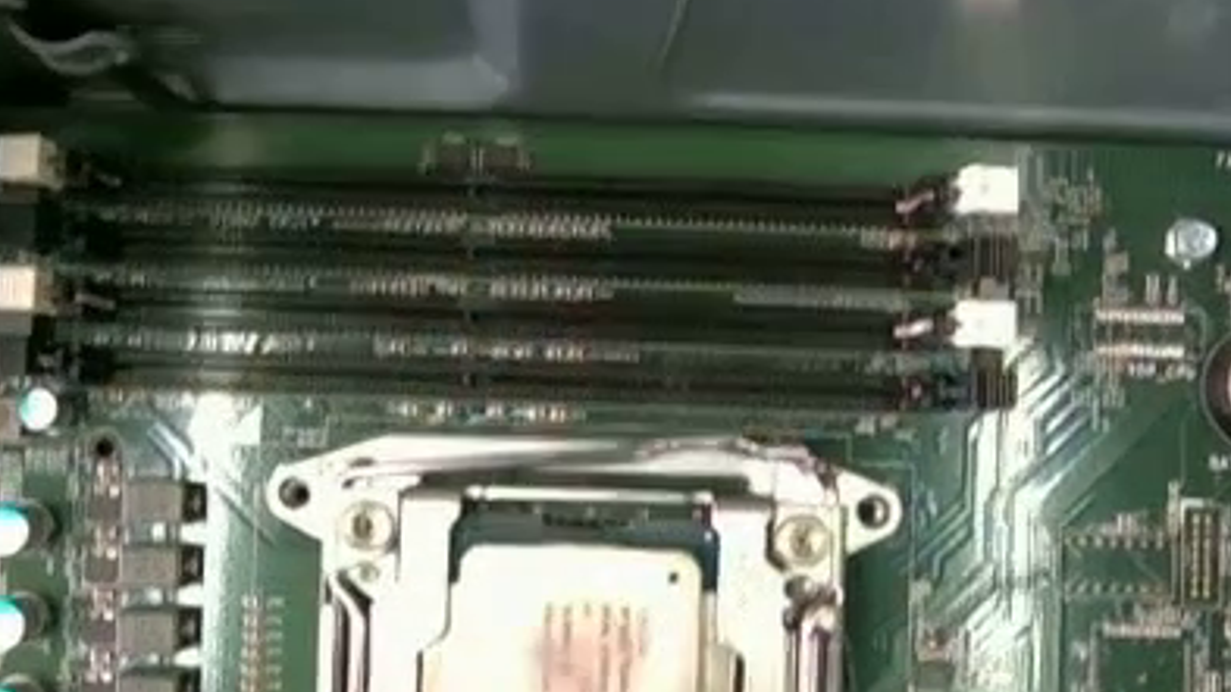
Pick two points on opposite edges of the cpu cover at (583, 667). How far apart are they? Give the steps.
Actual size ≈ 8.3 cm
Opposite edges: (317, 663), (840, 671)
Size in pixels = sqrt((840 - 317)^2 + (671 - 663)^2) = 523 px
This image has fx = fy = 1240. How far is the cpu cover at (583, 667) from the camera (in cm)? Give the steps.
Depth = focal length * actual size / size in pixels = 1240 * 8.3 / 523 = 19.7 cm
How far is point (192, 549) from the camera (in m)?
0.202
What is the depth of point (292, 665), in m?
0.202
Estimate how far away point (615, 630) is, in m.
0.194
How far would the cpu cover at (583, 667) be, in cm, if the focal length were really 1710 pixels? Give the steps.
Depth = focal length * actual size / size in pixels = 1710 * 8.3 / 523 = 27.1 cm
